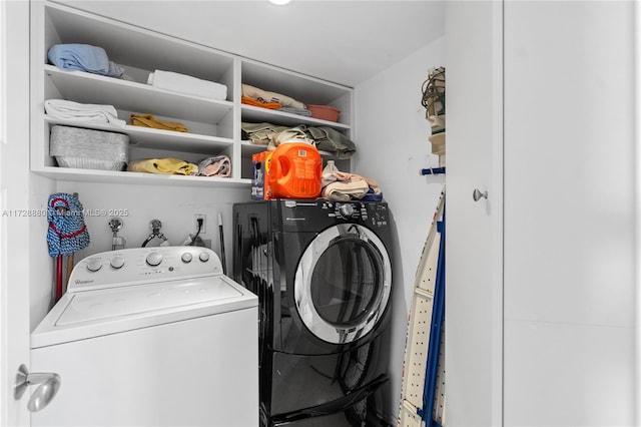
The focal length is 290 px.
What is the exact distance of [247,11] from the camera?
140cm

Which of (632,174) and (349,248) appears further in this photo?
(349,248)

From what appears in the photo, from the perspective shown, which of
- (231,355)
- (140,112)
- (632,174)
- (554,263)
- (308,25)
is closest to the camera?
(632,174)

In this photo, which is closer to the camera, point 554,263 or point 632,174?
point 632,174

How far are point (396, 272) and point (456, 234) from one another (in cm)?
104

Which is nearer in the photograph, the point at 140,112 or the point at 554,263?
the point at 554,263

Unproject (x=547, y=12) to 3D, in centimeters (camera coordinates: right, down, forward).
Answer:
(50, -44, 65)

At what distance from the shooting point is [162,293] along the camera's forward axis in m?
1.41

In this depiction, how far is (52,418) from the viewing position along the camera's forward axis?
3.10 feet

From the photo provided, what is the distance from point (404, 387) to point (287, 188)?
1210mm

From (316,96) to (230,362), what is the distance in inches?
76.4

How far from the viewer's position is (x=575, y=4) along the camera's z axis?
59 centimetres

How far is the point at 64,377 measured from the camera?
958 mm

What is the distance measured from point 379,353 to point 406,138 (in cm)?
135

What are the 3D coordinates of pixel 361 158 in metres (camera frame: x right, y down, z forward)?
(0.31, -0.42, 2.24)

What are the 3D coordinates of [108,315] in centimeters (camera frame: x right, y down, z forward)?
(-80, 38, 111)

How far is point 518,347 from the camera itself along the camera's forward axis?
0.71 meters

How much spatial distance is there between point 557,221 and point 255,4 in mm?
1459

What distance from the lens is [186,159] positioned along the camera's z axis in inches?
79.3

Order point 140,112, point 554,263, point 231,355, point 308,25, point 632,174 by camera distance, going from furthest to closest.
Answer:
point 140,112 → point 308,25 → point 231,355 → point 554,263 → point 632,174

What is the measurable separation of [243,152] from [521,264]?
69.3 inches

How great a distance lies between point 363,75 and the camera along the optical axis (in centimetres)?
208

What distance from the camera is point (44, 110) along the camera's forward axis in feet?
4.21
